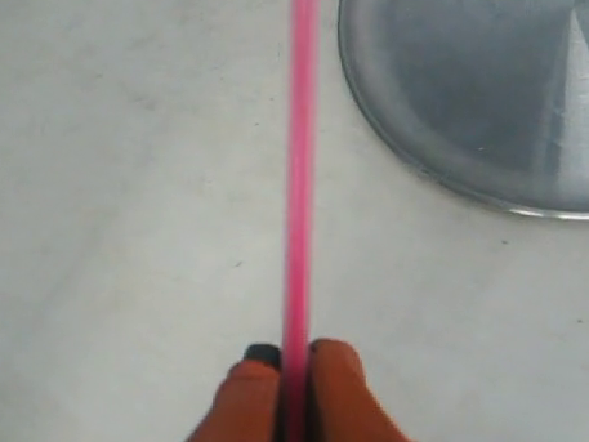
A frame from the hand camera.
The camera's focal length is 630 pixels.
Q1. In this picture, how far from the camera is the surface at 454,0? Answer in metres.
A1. 0.368 m.

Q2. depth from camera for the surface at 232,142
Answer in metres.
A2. 0.388 m.

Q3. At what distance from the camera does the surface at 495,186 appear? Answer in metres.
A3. 0.321 m.

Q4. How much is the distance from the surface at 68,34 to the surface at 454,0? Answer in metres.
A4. 0.270 m.

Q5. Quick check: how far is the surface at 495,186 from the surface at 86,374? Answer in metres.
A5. 0.248 m.

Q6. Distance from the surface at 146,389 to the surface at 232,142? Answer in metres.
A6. 0.152 m.

